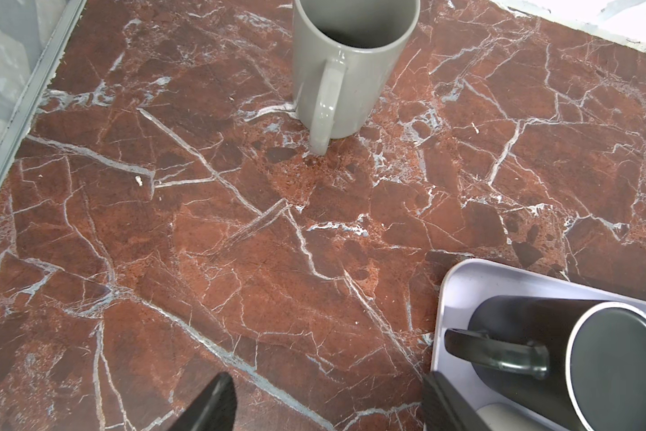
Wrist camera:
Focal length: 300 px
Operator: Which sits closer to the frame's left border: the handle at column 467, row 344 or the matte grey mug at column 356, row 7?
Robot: the matte grey mug
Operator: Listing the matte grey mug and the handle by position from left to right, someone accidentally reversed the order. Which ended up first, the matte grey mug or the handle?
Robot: the handle
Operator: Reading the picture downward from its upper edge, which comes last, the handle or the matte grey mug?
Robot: the handle
